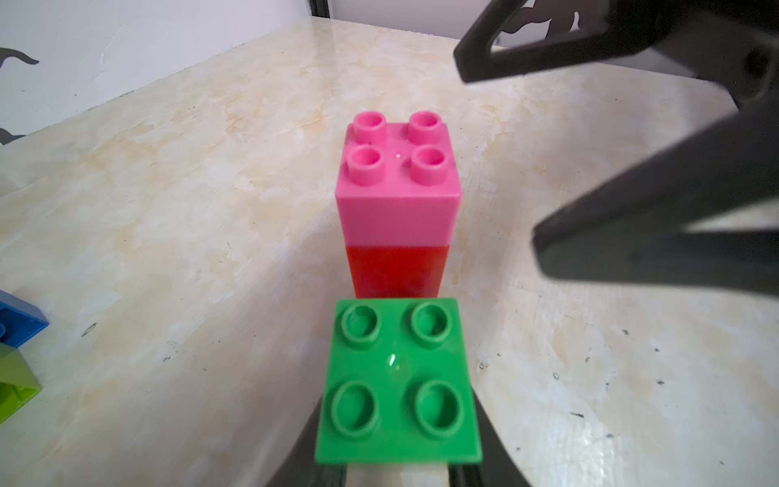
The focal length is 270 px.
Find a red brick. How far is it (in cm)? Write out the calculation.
Location: (394, 270)
Edges: (351, 272), (443, 271)
Size in the image = sqrt((443 - 351)^2 + (272 - 271)^2) = 92 px
True size ≈ 3.0 cm
Depth = focal length * true size / size in the image = 270 * 3.0 / 92 = 8.8 cm
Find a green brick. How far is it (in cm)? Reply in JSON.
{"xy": [398, 380], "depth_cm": 5.9}
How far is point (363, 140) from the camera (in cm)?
7.8
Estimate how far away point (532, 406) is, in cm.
14.1
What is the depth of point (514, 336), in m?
0.163
